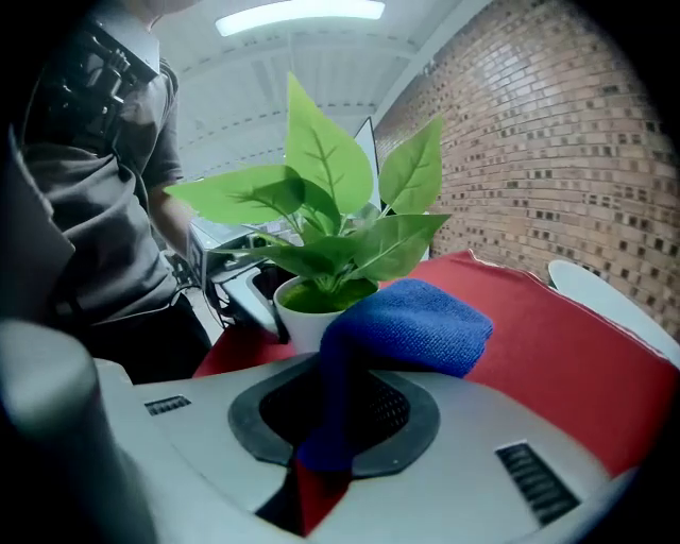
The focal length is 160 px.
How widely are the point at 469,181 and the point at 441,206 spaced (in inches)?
18.99

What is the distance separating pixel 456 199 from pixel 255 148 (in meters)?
4.94

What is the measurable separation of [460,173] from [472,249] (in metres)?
0.76

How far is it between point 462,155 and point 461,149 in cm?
6.6

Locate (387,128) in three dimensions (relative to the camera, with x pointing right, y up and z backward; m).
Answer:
(0.937, 2.541, -2.243)

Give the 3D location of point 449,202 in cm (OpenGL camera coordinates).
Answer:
(126.0, 73.9, -146.2)

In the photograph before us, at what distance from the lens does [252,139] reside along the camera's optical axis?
10.262ft

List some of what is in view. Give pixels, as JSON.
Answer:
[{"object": "pot", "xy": [302, 318]}, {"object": "folded blue cloth", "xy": [409, 323]}]

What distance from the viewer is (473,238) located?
4.132 ft

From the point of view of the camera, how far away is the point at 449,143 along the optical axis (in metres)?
1.19

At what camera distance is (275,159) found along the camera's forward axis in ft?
14.47

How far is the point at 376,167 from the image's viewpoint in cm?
134.6

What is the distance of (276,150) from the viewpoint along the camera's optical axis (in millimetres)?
4008

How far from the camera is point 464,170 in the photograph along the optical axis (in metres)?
1.14

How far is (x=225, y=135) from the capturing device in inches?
101.42
